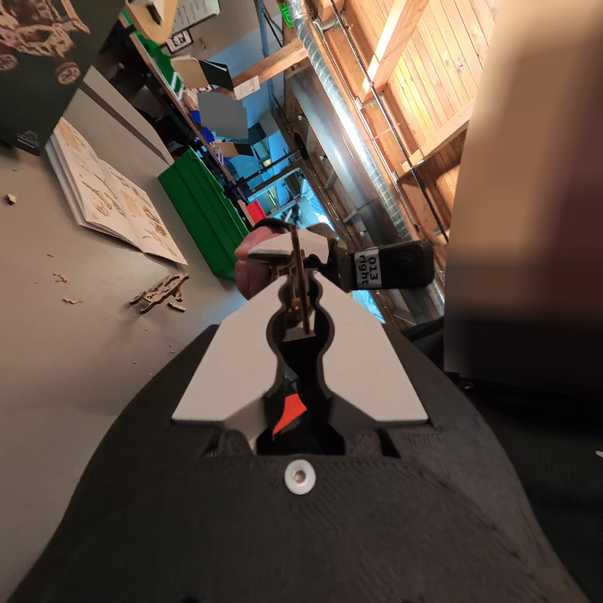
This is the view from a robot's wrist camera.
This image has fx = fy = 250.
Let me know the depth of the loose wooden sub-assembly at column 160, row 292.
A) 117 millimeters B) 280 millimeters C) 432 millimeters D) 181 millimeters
B
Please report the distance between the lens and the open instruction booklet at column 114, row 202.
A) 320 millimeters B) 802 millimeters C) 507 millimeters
A
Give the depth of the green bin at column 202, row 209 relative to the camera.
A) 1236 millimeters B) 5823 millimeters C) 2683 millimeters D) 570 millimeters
D
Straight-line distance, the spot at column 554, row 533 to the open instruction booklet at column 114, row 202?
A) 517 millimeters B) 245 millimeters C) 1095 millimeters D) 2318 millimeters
A
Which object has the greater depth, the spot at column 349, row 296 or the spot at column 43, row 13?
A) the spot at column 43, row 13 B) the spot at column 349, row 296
A
